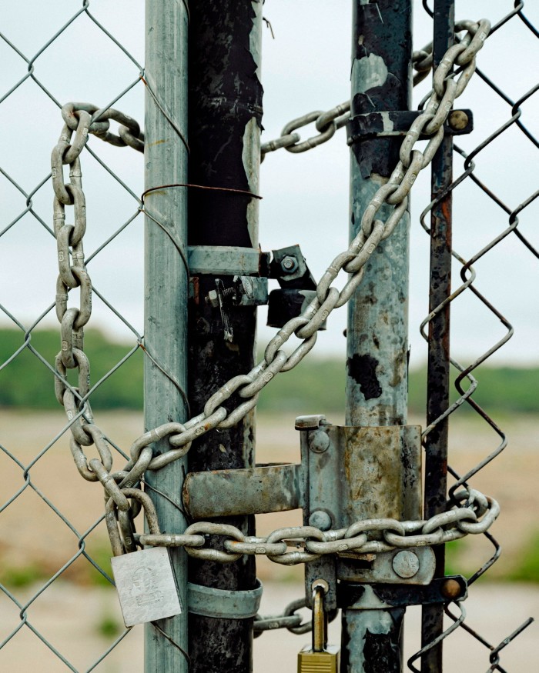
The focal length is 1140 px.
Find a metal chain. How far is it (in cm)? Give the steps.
Pixel: (274, 354)
Opposite edges: (178, 542), (463, 23)
Apparent size = √((463 − 178)² + (542 − 23)²) = 592 px
True size ≈ 48.5 cm
Depth = focal length × true size / apparent size = 1140 × 48.5 / 592 = 93.4 cm
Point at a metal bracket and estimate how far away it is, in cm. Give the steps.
Pixel: (331, 496)
Opposite edges: (188, 475), (421, 510)
Apparent size = √((421 − 188)² + (510 − 475)²) = 236 px
True size ≈ 19.6 cm
Depth = focal length × true size / apparent size = 1140 × 19.6 / 236 = 94.7 cm
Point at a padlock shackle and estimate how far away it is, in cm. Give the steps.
Pixel: (114, 523)
Opposite edges: (110, 543), (148, 495)
Apparent size = √((148 − 110)² + (543 − 495)²) = 61 px
True size ≈ 5.0 cm
Depth = focal length × true size / apparent size = 1140 × 5.0 / 61 = 93.4 cm
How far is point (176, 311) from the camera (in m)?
0.947
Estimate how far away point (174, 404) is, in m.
0.944
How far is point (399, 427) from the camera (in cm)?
95.2
